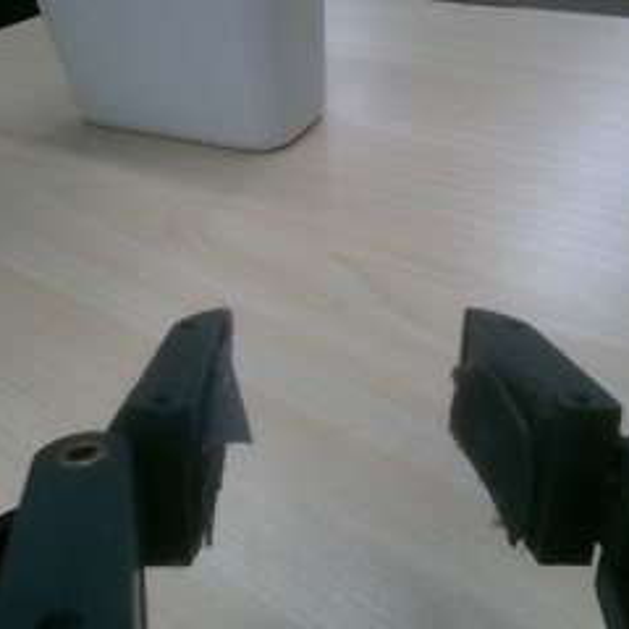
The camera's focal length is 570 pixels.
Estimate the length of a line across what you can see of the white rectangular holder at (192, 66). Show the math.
Physical span ≈ 13.7 cm
Edge pixels: (66, 76), (323, 76)
Apparent span = 323 − 66 = 257 px
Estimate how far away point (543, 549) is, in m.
0.075
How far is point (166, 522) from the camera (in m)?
0.074
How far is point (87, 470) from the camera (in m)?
0.064
